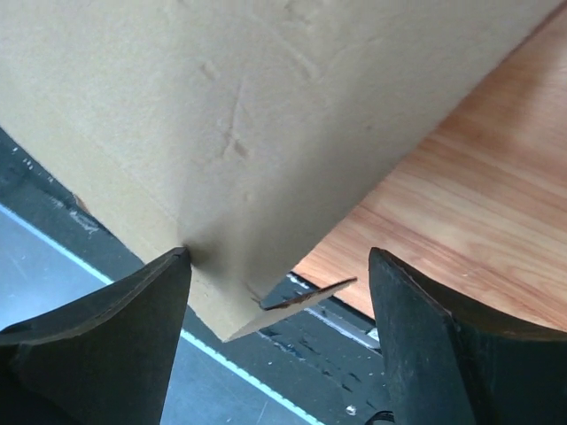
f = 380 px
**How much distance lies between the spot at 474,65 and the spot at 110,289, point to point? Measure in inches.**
~4.1 in

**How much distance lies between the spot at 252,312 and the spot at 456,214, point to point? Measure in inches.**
~4.3 in

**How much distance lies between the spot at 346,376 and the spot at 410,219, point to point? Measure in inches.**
~5.1 in

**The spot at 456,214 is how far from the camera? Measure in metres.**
~0.183 m

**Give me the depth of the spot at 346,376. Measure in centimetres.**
~26.2 cm

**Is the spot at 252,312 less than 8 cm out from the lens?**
No

